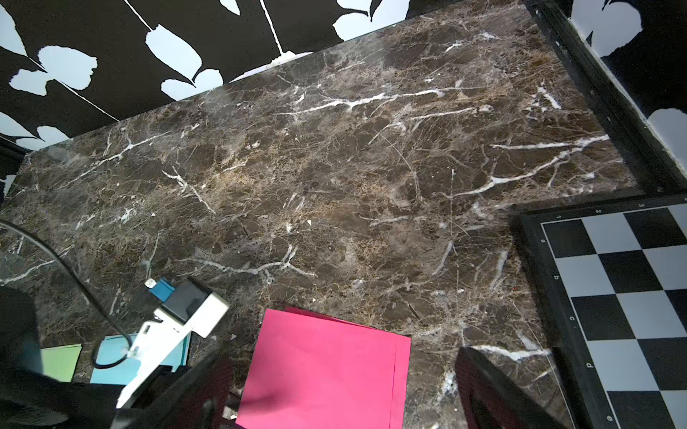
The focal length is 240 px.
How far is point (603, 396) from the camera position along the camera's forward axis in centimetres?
18.4

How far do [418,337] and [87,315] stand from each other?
0.49m

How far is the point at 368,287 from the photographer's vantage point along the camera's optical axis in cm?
28.1

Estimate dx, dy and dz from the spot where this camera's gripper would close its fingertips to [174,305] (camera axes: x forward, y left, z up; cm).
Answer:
(10.4, 13.7, -1.5)

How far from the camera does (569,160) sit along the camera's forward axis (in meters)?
0.28

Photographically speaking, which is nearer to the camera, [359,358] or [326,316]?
[359,358]

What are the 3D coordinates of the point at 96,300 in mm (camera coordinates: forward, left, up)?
(377, 381, -117)

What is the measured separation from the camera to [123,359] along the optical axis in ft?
1.07

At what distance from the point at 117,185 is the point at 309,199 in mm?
406

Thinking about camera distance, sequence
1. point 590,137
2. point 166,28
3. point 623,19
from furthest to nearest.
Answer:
point 166,28 > point 623,19 > point 590,137

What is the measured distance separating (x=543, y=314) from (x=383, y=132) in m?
0.27

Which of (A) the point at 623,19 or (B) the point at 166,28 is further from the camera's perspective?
(B) the point at 166,28

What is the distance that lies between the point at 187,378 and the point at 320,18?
1.708ft

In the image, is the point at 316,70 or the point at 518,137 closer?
the point at 518,137

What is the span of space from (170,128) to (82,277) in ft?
0.94

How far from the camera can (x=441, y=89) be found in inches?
14.00

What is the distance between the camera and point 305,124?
0.40 metres

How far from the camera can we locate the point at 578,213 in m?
0.23

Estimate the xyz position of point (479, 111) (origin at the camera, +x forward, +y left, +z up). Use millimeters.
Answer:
(327, -190, 138)

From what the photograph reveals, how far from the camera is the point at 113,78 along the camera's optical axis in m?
0.49

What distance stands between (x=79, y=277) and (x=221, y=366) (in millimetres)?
506

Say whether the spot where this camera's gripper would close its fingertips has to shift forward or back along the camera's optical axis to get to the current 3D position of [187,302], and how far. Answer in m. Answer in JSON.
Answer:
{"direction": "forward", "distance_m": 0.105}

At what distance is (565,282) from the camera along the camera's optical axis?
213mm

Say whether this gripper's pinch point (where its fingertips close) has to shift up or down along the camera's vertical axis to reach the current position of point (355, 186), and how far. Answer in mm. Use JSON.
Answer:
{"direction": "up", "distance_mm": 94}

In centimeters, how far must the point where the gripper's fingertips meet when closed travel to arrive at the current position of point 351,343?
17.5

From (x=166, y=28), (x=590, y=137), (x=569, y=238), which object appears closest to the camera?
(x=569, y=238)

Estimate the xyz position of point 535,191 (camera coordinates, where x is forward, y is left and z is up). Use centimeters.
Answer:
(27.4, -22.3, 3.1)
